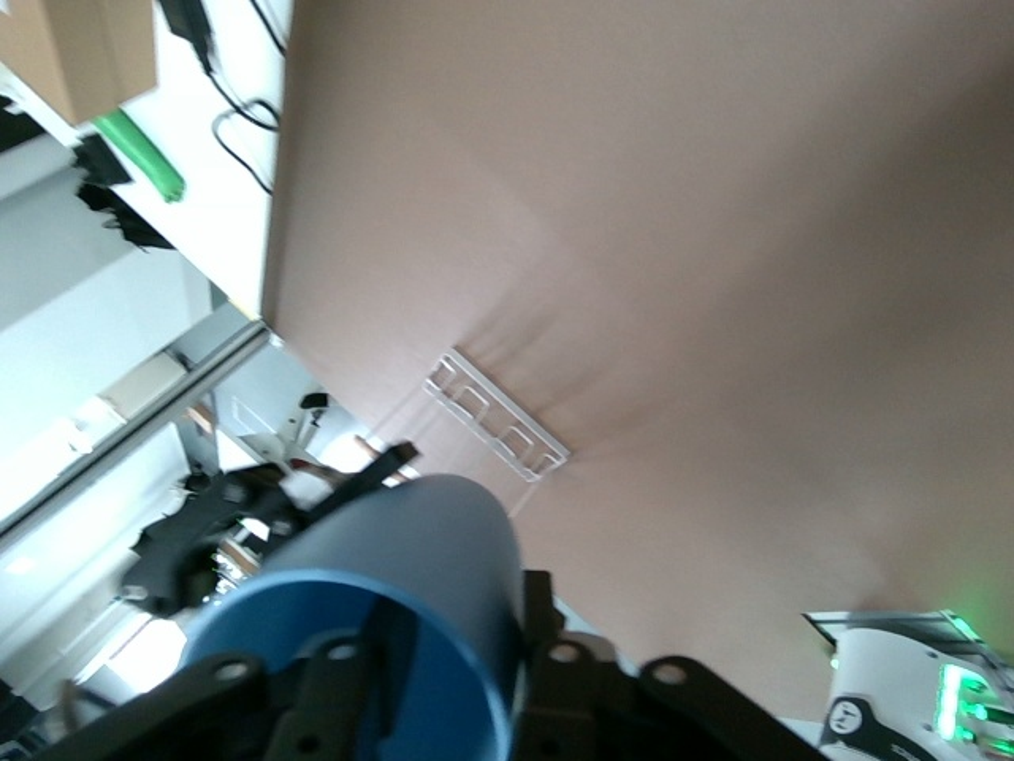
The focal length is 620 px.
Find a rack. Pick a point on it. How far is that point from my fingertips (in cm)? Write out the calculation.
Where the fingertips would meet: pixel (470, 606), depth ≈ 16.4 cm
Rack: pixel (496, 417), depth ≈ 94.6 cm
Forward = object depth - fingertip depth = 94.6 - 16.4 = 78.2 cm
Right of the fingertips ≈ -1.1 cm
Down from the fingertips ≈ -0.6 cm
Distance = √(forward² + right² + down²) = √(78.2² + (-1.1)² + (-0.6)²) = 78.2 cm
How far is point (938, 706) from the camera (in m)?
0.663
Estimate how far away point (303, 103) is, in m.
0.714
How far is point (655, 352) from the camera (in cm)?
65.2
